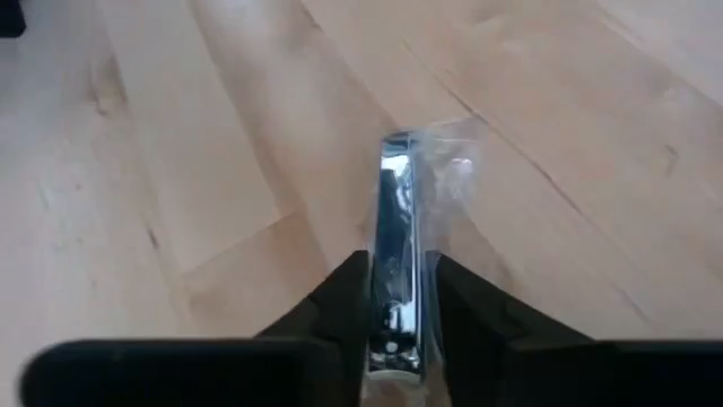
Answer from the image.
Question: is the shiny clipper located at <394, 236> further away than 4.9 centimeters from cam
True or false?
Answer: True

Question: Where along the depth axis is the spot at pixel <568, 292>, counting from the camera? No need to be exact.
Answer: 10 centimeters

Question: Between the spot at pixel <59, 241> and the spot at pixel <674, 230>, which is further from where the shot was taken?
Answer: The spot at pixel <59, 241>

